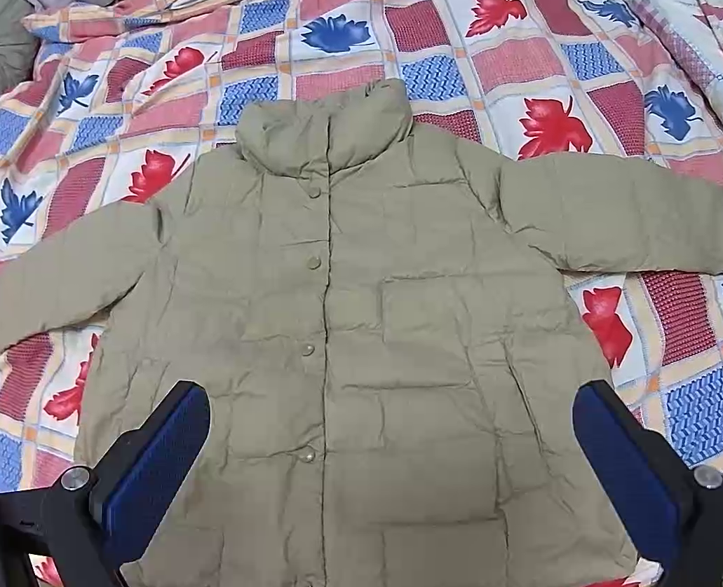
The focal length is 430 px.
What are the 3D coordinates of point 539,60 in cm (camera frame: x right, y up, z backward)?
(27.7, 36.5, -56.6)

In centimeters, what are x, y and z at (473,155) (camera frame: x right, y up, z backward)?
(13.9, 17.2, -51.0)

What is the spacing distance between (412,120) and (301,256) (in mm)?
232

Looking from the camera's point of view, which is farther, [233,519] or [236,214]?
[236,214]

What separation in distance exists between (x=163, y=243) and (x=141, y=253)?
0.104 feet

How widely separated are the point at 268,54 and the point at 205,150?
196 mm

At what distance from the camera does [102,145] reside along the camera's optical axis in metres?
0.612

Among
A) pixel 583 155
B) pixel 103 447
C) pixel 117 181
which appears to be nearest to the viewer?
pixel 103 447

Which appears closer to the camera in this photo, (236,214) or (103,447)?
(103,447)

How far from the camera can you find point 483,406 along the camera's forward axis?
1.227 ft

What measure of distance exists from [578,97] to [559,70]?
6.0 centimetres

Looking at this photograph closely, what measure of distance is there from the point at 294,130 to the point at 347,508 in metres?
0.444

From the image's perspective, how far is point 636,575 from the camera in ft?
0.918

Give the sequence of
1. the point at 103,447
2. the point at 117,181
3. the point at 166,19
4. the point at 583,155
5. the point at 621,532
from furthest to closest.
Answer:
1. the point at 166,19
2. the point at 117,181
3. the point at 583,155
4. the point at 103,447
5. the point at 621,532

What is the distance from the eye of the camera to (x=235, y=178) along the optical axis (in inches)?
21.06

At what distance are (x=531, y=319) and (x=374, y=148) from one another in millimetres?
281

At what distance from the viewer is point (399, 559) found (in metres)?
0.308

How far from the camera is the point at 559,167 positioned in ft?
1.540

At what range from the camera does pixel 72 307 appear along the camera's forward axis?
472mm

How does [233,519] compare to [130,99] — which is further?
[130,99]

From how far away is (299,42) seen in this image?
637 mm

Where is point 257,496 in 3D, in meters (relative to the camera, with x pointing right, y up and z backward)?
(-0.095, -0.183, -0.351)

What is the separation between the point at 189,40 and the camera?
69.0 cm
